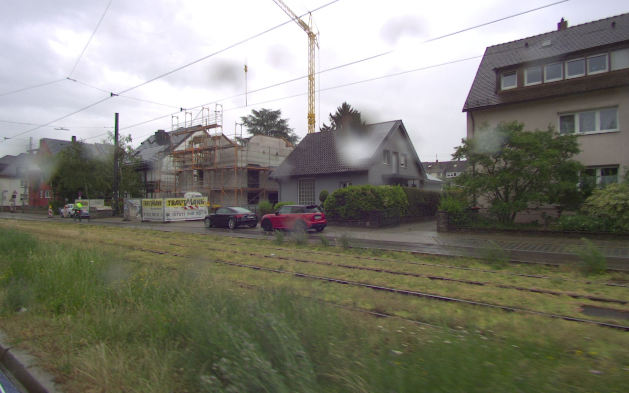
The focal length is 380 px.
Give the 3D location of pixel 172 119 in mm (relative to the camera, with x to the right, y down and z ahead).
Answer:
(-15583, -8205, 40451)

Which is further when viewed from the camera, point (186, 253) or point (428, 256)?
point (186, 253)

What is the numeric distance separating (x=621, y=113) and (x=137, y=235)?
2405 centimetres

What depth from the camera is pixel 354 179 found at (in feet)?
92.2

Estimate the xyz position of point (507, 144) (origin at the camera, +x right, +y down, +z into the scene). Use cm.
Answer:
(926, -244, 1867)

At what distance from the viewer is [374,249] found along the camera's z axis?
36.5 ft

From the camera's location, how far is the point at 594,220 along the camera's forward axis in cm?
1580

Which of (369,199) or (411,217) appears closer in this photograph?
(369,199)

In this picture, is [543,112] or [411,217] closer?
[543,112]

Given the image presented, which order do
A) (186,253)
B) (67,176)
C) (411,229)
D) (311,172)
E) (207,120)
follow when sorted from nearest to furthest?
(186,253)
(411,229)
(311,172)
(207,120)
(67,176)

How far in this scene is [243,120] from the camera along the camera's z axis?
74.9 metres

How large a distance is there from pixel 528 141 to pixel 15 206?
3426 inches

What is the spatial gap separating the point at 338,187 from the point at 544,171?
13.3 metres

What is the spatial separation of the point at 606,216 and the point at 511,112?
26.1 ft

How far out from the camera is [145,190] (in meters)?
47.2

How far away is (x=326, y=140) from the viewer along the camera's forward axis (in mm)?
33870

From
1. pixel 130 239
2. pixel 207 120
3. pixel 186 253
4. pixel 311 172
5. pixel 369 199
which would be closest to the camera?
pixel 186 253

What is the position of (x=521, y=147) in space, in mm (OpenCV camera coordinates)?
(11357, -2648, 21492)

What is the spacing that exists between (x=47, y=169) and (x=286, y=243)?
184 feet

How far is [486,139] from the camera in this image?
1903cm

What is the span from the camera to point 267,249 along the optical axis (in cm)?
1252

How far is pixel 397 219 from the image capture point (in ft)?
77.9

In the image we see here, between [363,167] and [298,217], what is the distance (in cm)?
947
